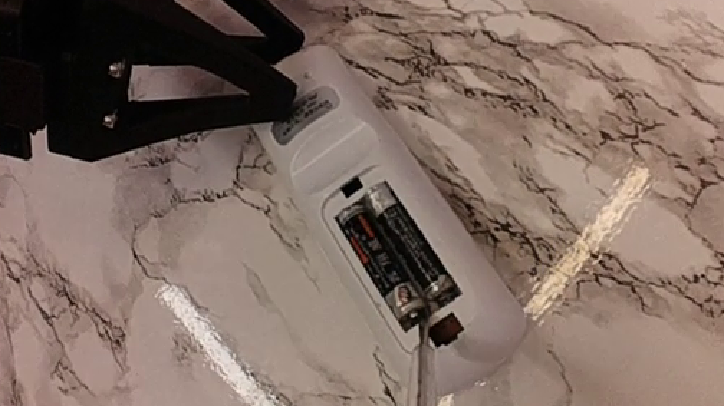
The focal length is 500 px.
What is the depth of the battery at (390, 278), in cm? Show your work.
Physical size ≈ 4.5 cm
Edges: (346, 208), (418, 322)
Size in the image = √((418 − 346)² + (322 − 208)²) = 135 px
Distance from the camera = focal length × physical size / size in the image = 500 × 4.5 / 135 = 16.7 cm
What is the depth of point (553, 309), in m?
0.160
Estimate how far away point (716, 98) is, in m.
0.163
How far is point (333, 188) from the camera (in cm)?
16.5
